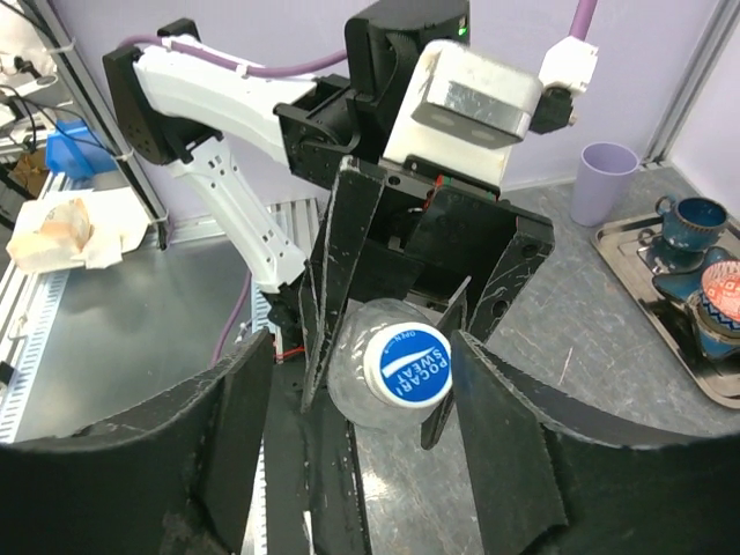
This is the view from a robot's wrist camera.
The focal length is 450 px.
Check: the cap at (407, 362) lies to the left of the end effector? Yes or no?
no
